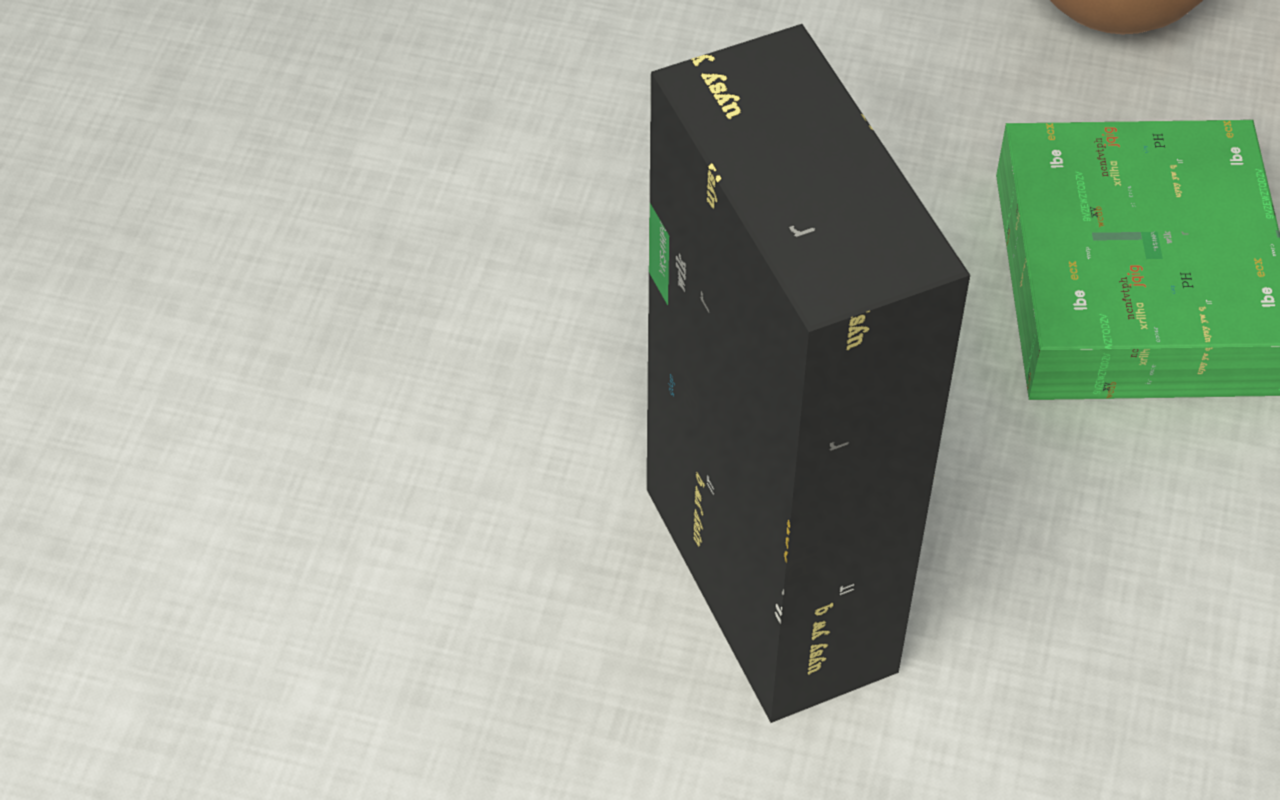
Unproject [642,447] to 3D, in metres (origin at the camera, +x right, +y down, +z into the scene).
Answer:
(0.001, 0.014, 0.713)

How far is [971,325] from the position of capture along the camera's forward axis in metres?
0.740

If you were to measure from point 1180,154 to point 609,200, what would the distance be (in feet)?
0.583

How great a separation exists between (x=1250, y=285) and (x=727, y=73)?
0.742 feet

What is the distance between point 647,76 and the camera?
0.800m

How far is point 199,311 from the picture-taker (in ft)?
2.434

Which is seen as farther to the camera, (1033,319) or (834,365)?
(1033,319)

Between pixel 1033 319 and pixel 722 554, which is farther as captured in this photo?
pixel 1033 319

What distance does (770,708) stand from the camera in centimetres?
65.3

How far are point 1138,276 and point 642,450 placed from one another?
155 millimetres

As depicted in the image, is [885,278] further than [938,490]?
No

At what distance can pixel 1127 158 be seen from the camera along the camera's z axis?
745 mm

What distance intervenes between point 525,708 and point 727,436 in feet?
0.355

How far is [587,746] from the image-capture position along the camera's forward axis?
0.655 metres

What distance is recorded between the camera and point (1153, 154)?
746 mm

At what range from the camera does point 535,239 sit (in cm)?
75.9

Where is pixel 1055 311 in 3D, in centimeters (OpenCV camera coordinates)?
(12.1, -2.6, 71.0)
